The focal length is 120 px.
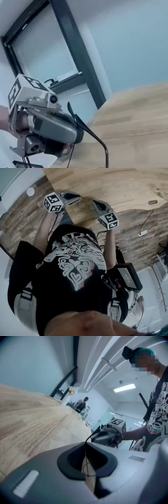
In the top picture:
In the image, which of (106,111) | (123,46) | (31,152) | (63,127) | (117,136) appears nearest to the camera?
(63,127)

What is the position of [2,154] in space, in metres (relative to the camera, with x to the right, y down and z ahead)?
(-1.345, 1.031, 1.568)

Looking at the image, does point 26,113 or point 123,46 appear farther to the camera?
point 123,46

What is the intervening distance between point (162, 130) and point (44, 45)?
4.303ft

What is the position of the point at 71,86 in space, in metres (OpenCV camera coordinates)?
(-0.115, 0.021, 1.171)

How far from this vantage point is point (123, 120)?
0.31m

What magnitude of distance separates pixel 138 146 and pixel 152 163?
0.05 metres

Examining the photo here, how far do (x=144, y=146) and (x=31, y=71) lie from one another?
1501mm

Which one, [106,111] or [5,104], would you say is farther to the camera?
[5,104]

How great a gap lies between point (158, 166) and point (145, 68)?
0.89m

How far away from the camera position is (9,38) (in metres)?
1.40

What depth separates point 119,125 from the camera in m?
0.30

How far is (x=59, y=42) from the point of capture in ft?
3.87

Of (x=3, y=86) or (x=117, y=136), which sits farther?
(x=3, y=86)

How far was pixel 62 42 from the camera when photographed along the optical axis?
3.818 feet

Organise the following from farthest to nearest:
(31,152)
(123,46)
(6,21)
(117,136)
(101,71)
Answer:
(6,21) → (101,71) → (123,46) → (117,136) → (31,152)

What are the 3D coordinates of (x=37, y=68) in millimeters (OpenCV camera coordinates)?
(-537, -192, 1395)

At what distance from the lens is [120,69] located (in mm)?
989

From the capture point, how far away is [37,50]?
4.340 ft

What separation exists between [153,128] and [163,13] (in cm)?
91.3

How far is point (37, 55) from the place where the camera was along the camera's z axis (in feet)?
4.40

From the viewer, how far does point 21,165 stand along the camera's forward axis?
1.67 m

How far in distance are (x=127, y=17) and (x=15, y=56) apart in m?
1.34
